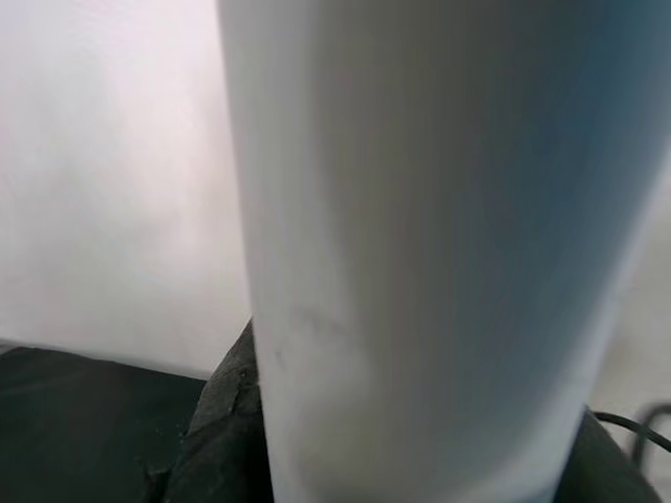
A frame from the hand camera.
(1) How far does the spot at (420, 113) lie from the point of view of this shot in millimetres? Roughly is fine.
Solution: About 69 mm from the camera.
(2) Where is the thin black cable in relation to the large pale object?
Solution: To its right, near the bottom
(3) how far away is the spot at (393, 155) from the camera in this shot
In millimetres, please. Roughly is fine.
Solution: I'd say 70 mm.
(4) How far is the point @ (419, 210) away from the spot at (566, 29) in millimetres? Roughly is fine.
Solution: About 48 mm.
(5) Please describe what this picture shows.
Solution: A blurry, smooth pale grey object with a bluish shaded side fills the centre of a close-up view, with dark material at the bottom and a pale surface behind.
